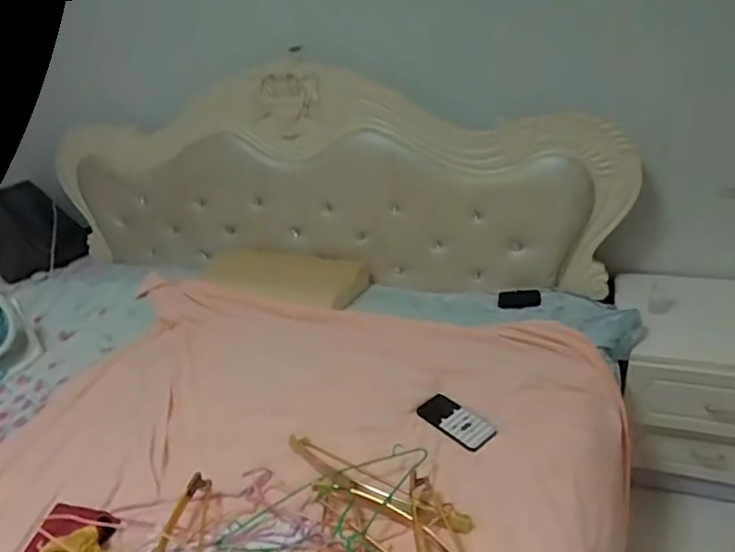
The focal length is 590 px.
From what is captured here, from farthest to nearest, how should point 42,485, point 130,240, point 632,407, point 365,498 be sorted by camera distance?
point 130,240, point 632,407, point 42,485, point 365,498

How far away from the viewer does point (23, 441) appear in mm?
1230

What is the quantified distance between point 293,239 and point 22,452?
2.623 ft

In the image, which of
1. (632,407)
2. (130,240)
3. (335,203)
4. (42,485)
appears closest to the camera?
(42,485)

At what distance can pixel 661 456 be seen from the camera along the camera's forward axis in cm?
137.8

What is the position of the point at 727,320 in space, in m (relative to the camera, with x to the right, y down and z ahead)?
(0.787, 0.098, 1.298)

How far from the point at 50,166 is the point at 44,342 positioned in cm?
60.9

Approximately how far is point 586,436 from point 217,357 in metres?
0.794

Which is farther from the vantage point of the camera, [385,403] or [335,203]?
[335,203]

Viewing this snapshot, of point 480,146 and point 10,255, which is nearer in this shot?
point 480,146

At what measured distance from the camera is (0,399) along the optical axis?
1306mm

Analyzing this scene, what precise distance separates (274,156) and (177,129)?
306 millimetres

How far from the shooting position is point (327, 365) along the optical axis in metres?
1.307

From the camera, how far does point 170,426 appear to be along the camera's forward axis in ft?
3.860

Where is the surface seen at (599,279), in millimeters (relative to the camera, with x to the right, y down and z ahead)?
(558, 8, 1424)

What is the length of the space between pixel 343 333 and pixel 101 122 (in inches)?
37.88

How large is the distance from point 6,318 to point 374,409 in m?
0.903

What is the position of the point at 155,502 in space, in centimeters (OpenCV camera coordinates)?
(-37.6, 40.2, 104.8)

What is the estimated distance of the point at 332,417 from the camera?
1229 mm

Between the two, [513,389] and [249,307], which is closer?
[513,389]

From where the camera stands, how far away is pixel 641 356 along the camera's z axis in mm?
1258

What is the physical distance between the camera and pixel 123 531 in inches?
38.30

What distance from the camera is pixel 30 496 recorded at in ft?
3.590
